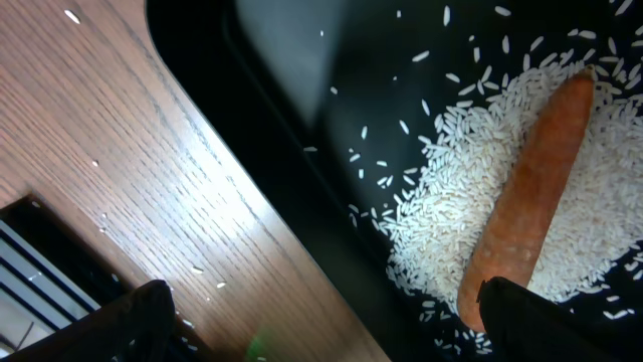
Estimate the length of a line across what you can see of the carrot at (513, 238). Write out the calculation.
True size ≈ 12.7 cm
Edge pixels: (473, 328), (589, 74)
Size in the image = √((589 - 473)² + (328 - 74)²) = 279 px
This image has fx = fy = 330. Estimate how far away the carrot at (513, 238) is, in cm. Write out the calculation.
Depth = focal length × true size / size in the image = 330 × 12.7 / 279 = 15.0 cm
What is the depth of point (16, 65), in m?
0.162
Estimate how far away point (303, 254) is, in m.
0.193
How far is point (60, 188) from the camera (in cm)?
19.1
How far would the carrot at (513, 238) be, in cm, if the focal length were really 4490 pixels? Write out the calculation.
Depth = focal length × true size / size in the image = 4490 × 12.7 / 279 = 204.4 cm
